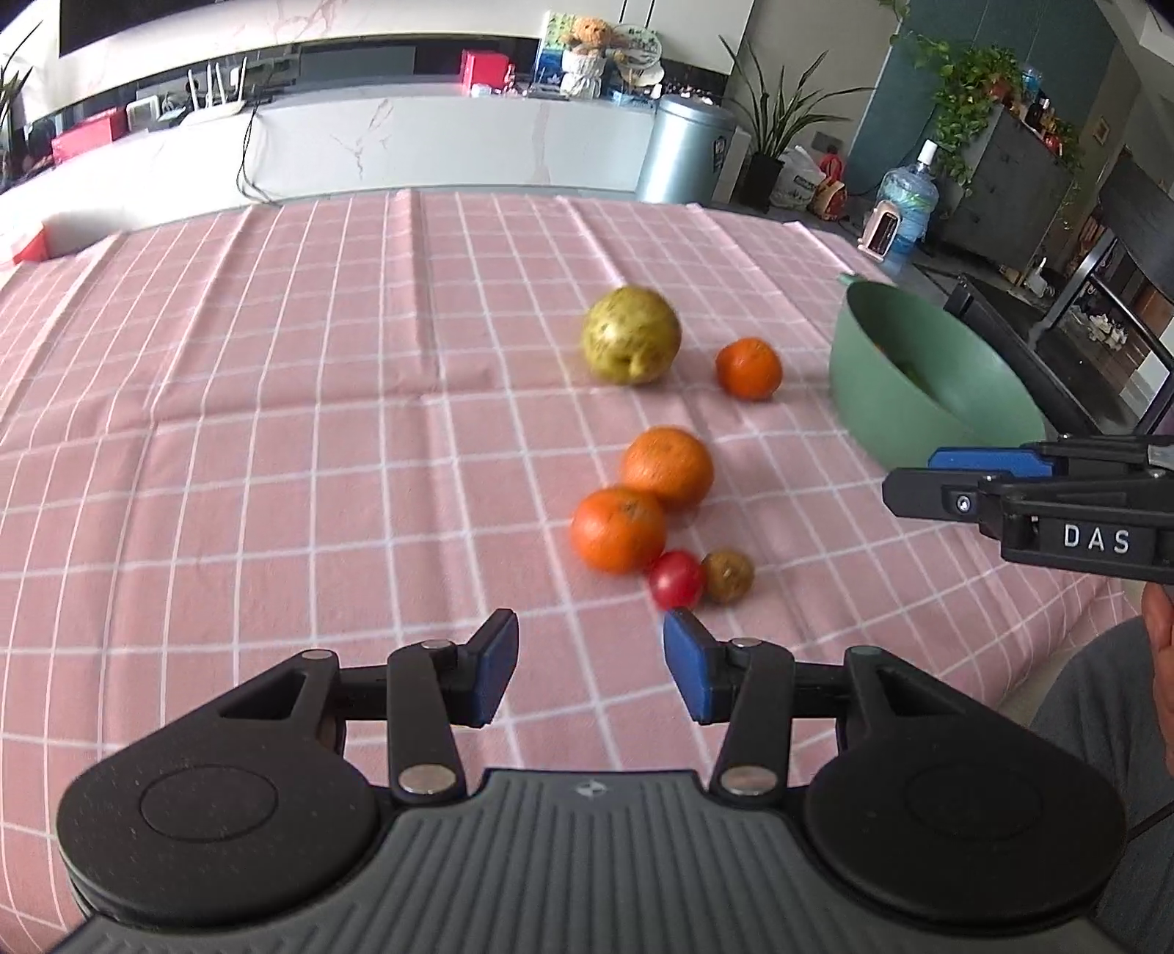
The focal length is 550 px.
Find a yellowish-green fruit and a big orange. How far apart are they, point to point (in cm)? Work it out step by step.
Yellowish-green fruit: pixel (629, 329), depth ≈ 31.1 cm
Big orange: pixel (666, 461), depth ≈ 27.1 cm
Gap in the image plane ≈ 8.1 cm
Depth gap = 31.1 - 27.1 = 4.0 cm
Straight-line distance = √(gap in the image plane² + depth gap²) = √(8.1² + 4.0²) = 9.0 cm
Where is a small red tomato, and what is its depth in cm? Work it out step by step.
Location: (679, 574)
Opposite edges: (649, 583), (706, 576)
Span in the image = √((706 - 649)² + (583 - 576)²) = 57 px
Real span ≈ 2.7 cm
Depth = focal length × real span / span in the image = 550 × 2.7 / 57 = 26.1 cm
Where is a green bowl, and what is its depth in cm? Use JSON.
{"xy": [976, 405], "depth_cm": 39.8}
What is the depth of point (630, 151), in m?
1.578
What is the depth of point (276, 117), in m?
1.100
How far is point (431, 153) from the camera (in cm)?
138.7
